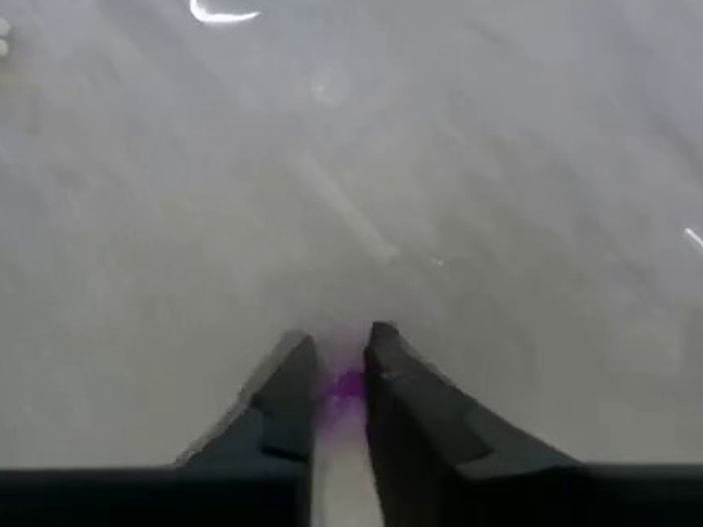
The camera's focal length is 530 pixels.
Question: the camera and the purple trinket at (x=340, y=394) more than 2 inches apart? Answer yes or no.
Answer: yes

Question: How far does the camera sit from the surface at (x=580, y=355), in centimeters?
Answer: Approximately 8.4 centimeters.

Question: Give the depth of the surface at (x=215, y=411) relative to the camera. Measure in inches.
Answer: 3.8 inches, roughly.

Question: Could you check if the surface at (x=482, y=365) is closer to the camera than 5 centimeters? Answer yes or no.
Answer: no

